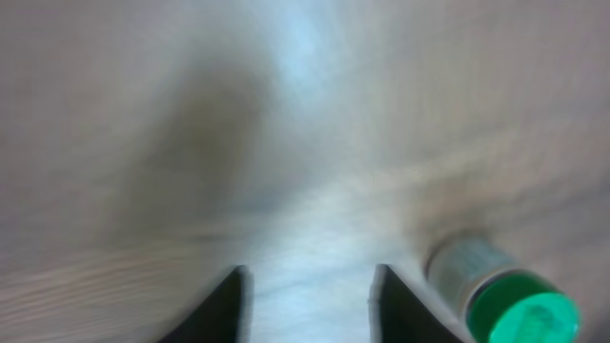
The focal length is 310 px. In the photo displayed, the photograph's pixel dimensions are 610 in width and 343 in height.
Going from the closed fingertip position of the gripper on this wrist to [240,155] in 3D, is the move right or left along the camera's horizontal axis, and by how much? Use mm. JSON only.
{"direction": "left", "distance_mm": 49}

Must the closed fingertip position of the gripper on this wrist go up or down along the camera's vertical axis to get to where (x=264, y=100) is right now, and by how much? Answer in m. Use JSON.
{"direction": "up", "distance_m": 0.087}

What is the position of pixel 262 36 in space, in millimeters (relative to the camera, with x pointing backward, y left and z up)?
(-219, 31, 97)

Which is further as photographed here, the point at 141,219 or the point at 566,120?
the point at 566,120

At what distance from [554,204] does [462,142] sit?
4.76 inches

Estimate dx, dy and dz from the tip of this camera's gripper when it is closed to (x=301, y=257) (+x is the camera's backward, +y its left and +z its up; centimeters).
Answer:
(-17.3, 0.3, -4.0)

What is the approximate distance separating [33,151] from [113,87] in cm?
7.5

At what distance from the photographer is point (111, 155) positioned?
0.23 meters

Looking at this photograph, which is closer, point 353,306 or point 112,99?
point 112,99

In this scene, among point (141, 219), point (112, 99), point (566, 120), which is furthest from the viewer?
point (566, 120)

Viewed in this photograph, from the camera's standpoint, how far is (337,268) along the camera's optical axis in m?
0.28

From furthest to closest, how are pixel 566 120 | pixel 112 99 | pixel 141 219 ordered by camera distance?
pixel 566 120
pixel 141 219
pixel 112 99

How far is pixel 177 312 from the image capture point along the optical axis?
10.45 inches

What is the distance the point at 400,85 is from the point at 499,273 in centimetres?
16.2

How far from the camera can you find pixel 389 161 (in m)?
0.26

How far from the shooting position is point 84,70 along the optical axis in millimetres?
209

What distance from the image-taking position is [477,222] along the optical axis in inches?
11.18

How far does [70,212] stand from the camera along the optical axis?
0.23 metres

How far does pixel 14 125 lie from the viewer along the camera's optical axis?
212 mm

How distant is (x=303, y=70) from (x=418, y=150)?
4.53 inches

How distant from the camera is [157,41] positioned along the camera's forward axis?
211 mm

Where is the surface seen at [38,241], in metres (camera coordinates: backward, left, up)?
(-0.235, 0.205, -0.053)

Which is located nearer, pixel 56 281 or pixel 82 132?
pixel 82 132

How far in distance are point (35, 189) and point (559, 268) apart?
1.552ft

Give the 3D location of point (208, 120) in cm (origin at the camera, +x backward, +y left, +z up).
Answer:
(-22.9, 7.2, 3.9)

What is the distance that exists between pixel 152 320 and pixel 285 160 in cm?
18.1

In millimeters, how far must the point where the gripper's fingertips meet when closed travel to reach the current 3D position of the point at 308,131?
160
